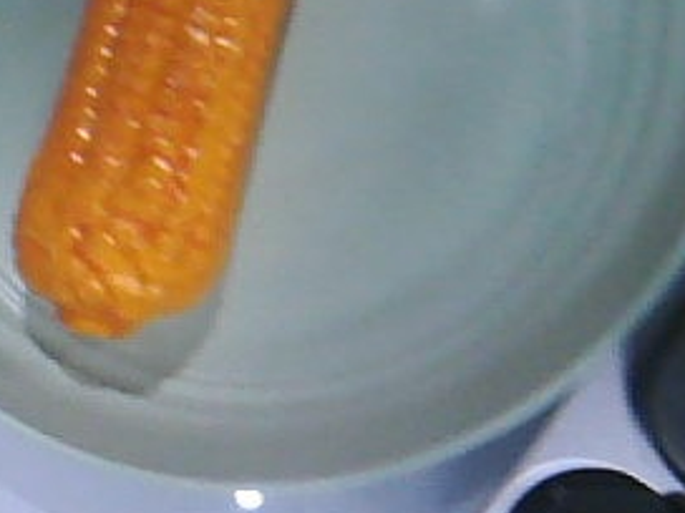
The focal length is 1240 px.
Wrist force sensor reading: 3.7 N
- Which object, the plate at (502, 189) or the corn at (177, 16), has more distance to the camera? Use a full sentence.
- From the camera's viewpoint, the farther of the plate at (502, 189) and the corn at (177, 16) is the plate.
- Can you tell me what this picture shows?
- A shiny orange-yellow object that looks like an ear of corn lies on a pale grey-green plate, with a white surface and dark rounded shapes at the lower right.
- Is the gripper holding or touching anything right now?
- Nothing that can be seen.
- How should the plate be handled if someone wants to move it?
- Keep it level and lift it gently so that what's on it doesn't roll off.
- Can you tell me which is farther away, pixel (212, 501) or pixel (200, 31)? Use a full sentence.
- Of pixel (212, 501) and pixel (200, 31), the one farther from the camera is pixel (212, 501).
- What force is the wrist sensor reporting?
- 3.7 N
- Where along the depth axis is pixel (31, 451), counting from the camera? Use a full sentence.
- The distance from the camera to pixel (31, 451) is 27.9 cm.
